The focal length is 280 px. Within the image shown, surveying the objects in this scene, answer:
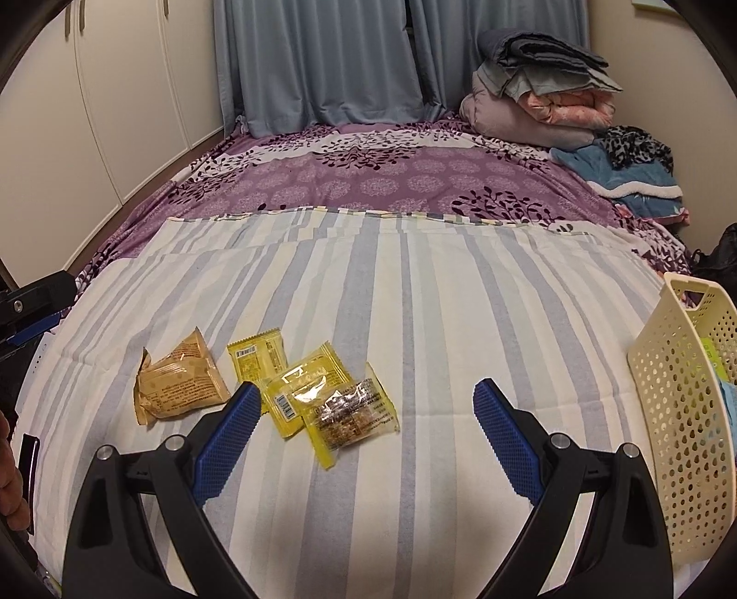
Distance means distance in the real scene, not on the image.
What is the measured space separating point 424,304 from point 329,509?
0.713 feet

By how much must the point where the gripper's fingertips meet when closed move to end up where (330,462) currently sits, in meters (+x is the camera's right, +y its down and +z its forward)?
(-0.028, 0.080, 0.055)

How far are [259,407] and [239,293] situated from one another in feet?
0.876

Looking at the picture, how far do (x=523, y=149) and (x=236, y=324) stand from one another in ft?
3.720

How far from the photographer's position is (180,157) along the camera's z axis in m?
0.855

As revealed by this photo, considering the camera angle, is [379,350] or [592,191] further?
[592,191]

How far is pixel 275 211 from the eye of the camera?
1.993 ft

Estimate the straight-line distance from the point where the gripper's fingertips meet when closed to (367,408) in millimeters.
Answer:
75

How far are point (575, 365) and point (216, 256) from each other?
0.522 metres

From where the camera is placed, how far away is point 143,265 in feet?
1.443

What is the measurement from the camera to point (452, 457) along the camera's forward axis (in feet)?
0.601

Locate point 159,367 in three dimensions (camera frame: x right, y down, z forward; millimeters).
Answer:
(-193, 59, 206)

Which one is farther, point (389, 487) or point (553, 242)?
point (553, 242)

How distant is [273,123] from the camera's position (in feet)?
3.582

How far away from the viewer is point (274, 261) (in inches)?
15.44

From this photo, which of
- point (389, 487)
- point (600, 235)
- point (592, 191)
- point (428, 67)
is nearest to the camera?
point (389, 487)

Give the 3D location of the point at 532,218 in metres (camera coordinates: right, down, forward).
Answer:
(0.384, -0.200, 0.559)

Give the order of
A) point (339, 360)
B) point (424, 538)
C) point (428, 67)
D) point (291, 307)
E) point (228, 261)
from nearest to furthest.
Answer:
point (424, 538) → point (339, 360) → point (291, 307) → point (228, 261) → point (428, 67)

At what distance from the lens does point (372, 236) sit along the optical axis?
41.2 cm

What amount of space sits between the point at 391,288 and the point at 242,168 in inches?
33.80

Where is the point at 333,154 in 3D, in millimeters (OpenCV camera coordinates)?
(-112, -502, 853)

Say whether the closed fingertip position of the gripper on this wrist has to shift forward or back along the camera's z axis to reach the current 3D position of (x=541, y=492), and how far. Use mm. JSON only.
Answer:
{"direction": "back", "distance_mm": 77}

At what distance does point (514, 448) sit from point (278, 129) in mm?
1426

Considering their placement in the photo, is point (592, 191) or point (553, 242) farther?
point (592, 191)

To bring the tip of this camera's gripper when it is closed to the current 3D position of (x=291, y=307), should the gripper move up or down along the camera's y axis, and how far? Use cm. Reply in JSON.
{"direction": "up", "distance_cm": 3.3}

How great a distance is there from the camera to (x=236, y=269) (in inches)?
15.18

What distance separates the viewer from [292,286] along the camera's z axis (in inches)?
13.38
